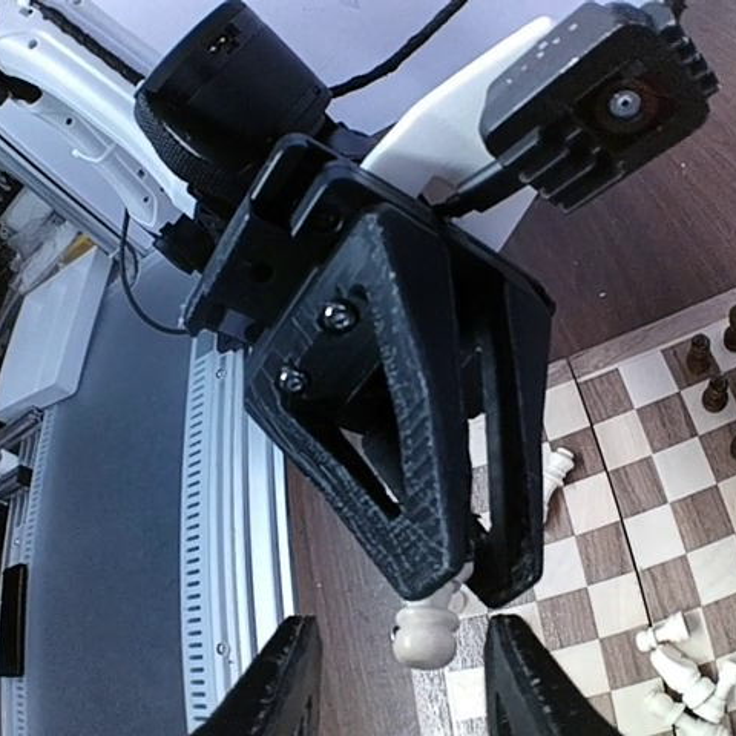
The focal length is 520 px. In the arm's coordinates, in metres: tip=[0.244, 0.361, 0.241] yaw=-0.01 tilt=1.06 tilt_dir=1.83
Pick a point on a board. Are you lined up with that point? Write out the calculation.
Board: pixel (650, 540)
Where the gripper would land if lowered straight down: (566, 648)
Gap right in the image ≈ 0.053 m
Gap up in the image ≈ 0.052 m
Image right, in the arm's axes = (cos(yaw), sin(yaw)) = (cos(-0.01), sin(-0.01)) = (1.000, -0.010)
Image up, in the arm's axes = (-sin(yaw), cos(yaw)) = (0.010, 1.000)
Move = gap right × image right + gap up × image up = 0.053 × (1.000, -0.010) + 0.052 × (0.010, 1.000) = (0.054, 0.051) m
Target = tip + move = (0.244, 0.361) + (0.054, 0.051) = (0.298, 0.412) m
Length of the move = √(0.054² + 0.051²) = 0.074 m
Lined up (within 0.02 m)? 0.074 ≥ 0.02, so no
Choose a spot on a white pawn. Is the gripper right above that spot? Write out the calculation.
White pawn: pixel (670, 632)
Where the gripper would land if lowered straight down: (566, 648)
Gap right in the image ≈ 0.057 m
Gap up in the image ≈ 0.000 m
Image right, in the arm's axes = (cos(yaw), sin(yaw)) = (cos(-0.01), sin(-0.01)) = (1.000, -0.010)
Image up, in the arm's axes = (-sin(yaw), cos(yaw)) = (0.010, 1.000)
Move = gap right × image right + gap up × image up = 0.057 × (1.000, -0.010) + 0.000 × (0.010, 1.000) = (0.057, -0.001) m
Target = tip + move = (0.244, 0.361) + (0.057, -0.001) = (0.301, 0.360) m
Length of the move = √(0.057² + (-0.001)²) = 0.057 m
Lined up (within 0.02 m)? 0.057 ≥ 0.02, so no
